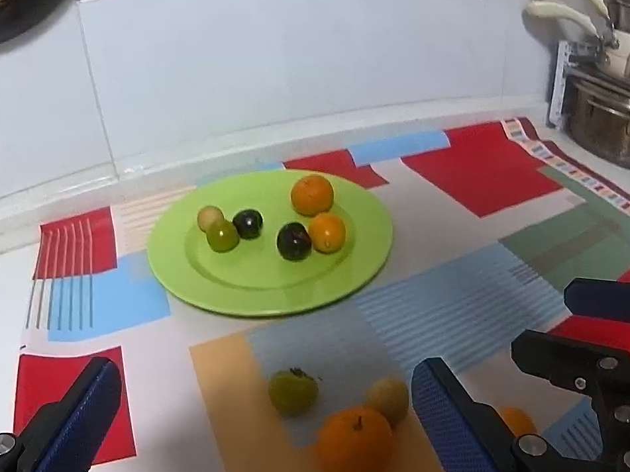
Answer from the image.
<question>If this picture were rotated 180 degrees, would the yellow fruit near 389,400 end up to the right or left of the green fruit near 291,392?</question>
<answer>left</answer>
<question>If some code reports x(the yellow fruit near 389,400) < x(the green fruit near 291,392) for this photo, which way across the image, left or right, does its x-axis run?</question>
<answer>left</answer>
